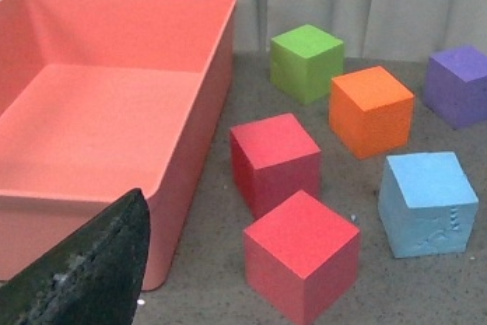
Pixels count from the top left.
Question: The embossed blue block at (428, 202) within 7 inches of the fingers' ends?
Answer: no

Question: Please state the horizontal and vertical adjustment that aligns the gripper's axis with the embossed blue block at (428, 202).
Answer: 2.7 inches right, then 8.1 inches down

